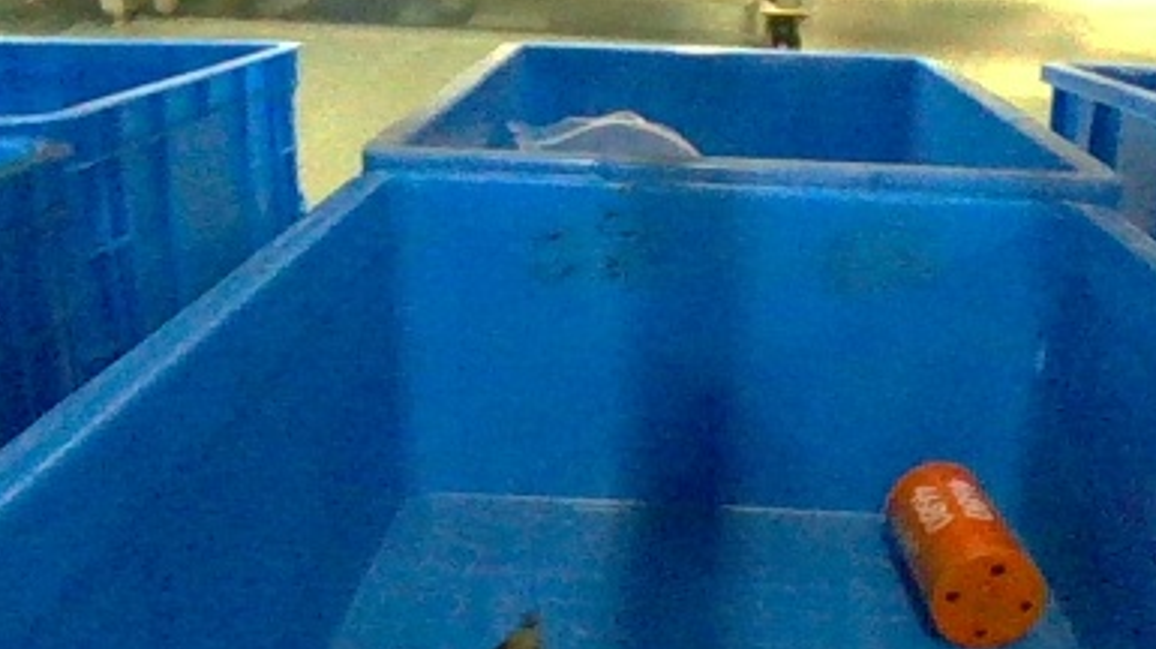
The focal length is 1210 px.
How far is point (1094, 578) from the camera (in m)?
0.457
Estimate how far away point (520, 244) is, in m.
0.533
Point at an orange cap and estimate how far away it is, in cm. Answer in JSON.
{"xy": [965, 554], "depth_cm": 45.8}
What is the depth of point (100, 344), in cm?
65.8
